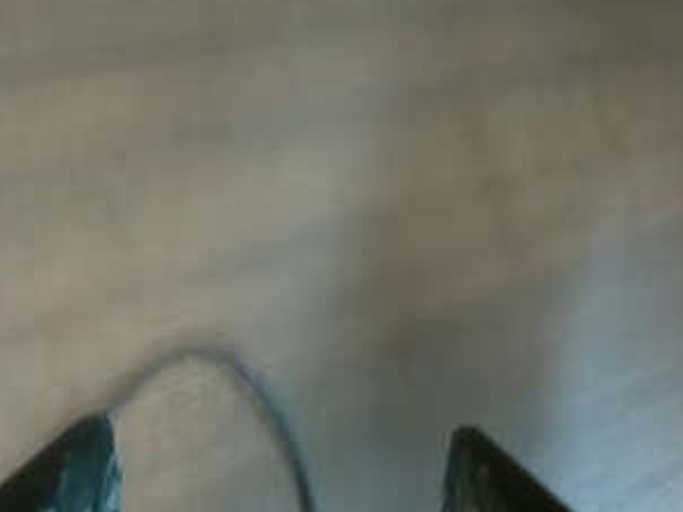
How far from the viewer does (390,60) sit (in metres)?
0.395

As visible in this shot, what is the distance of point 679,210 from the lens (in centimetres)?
48.1

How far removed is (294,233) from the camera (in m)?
0.346

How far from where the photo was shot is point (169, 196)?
0.320m

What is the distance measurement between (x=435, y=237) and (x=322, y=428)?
115 mm

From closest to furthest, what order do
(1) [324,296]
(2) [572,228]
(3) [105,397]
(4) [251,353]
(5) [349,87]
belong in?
(3) [105,397], (4) [251,353], (1) [324,296], (5) [349,87], (2) [572,228]

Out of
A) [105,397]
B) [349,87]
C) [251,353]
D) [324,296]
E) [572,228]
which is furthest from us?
[572,228]

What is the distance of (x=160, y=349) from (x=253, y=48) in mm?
153

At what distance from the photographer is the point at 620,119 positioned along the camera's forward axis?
0.473 metres

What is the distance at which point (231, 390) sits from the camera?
31.6 centimetres

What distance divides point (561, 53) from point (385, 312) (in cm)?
21.7

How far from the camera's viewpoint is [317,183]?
0.358 meters

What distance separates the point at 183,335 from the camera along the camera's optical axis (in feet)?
1.019

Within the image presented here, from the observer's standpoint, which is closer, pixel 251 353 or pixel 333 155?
pixel 251 353

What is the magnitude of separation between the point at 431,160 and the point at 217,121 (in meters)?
0.120

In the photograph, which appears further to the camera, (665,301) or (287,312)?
(665,301)

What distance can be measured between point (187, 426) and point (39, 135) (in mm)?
136

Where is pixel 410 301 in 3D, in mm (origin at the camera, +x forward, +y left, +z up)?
(369, -33, -22)

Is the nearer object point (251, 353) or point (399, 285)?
point (251, 353)

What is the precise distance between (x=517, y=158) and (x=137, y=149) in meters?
0.217

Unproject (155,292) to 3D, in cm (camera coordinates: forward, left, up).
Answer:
(30.9, 7.9, -1.5)

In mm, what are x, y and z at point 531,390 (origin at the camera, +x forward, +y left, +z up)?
(392, -96, -68)

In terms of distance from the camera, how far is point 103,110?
0.314 m
